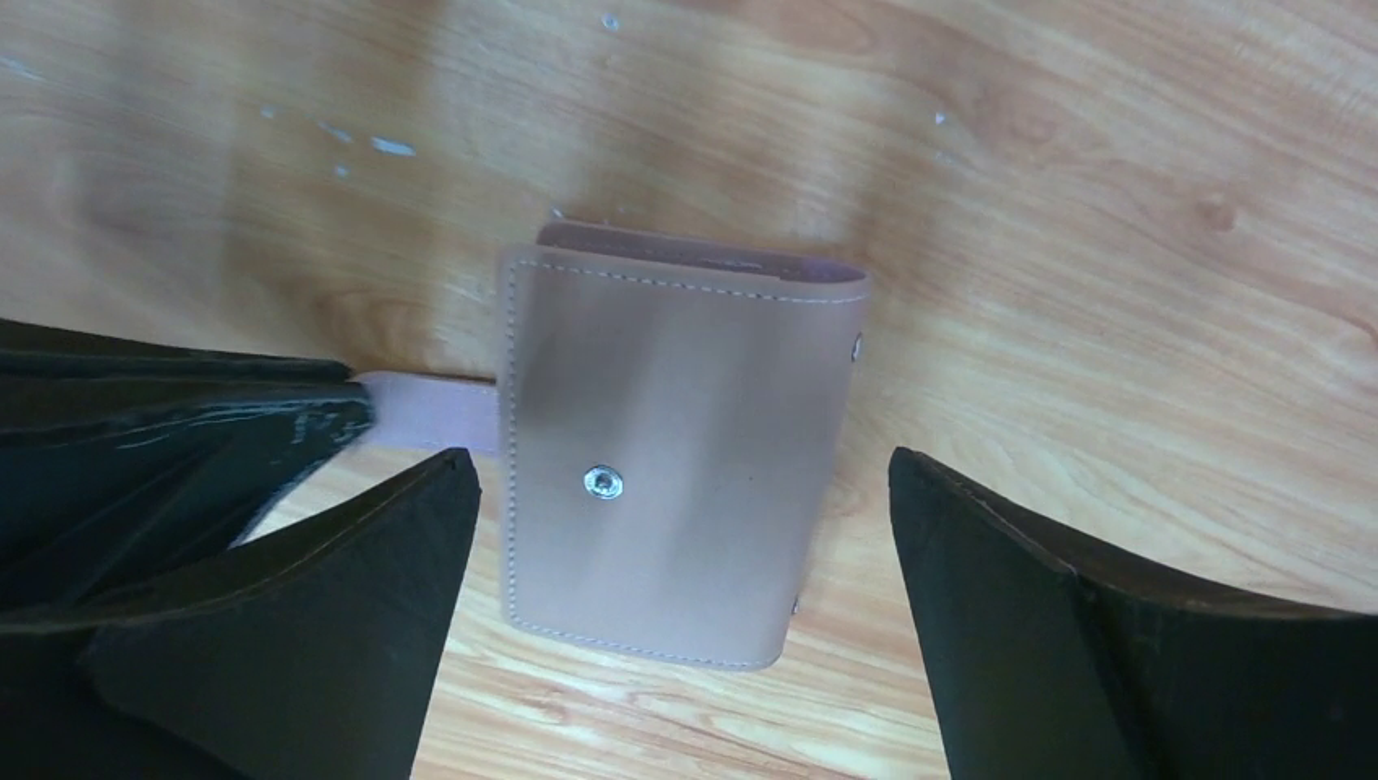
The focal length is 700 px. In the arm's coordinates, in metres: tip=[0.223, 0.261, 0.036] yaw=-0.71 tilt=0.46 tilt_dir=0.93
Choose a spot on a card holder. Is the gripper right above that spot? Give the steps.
Card holder: at (681, 342)
Where the gripper would land: (657, 449)
Gap right in the picture ≈ 0.005 m
Gap up in the picture ≈ 0.026 m
Picture right, in the arm's axes = (cos(yaw), sin(yaw)) = (cos(-0.71), sin(-0.71)) = (0.758, -0.652)
Picture up, in the arm's axes = (-sin(yaw), cos(yaw)) = (0.652, 0.758)
Move = gap right · picture right + gap up · picture up = 0.005 · (0.758, -0.652) + 0.026 · (0.652, 0.758) = (0.021, 0.016) m
Goal = tip + move = (0.223, 0.261) + (0.021, 0.016) = (0.244, 0.277) m
Length of the move = √(0.021² + 0.016²) = 0.026 m
Lined up (within 0.02 m)? 0.026 ≥ 0.02, so no
